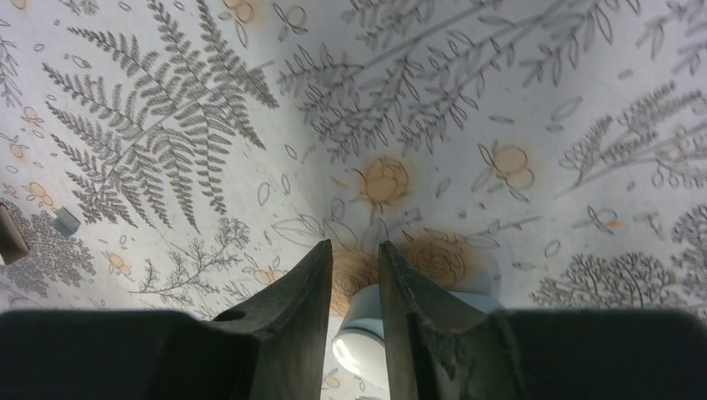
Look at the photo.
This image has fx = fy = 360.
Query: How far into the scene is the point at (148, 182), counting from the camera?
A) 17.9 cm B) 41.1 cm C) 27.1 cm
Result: A) 17.9 cm
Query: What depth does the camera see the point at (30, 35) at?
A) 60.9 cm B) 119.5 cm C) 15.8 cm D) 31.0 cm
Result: C) 15.8 cm
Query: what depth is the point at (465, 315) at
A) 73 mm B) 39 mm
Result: A) 73 mm
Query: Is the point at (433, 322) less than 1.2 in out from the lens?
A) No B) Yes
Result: A) No
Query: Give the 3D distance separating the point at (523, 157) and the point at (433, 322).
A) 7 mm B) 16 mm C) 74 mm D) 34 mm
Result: C) 74 mm
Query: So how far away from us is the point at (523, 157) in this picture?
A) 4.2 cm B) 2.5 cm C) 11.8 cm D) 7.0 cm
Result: C) 11.8 cm
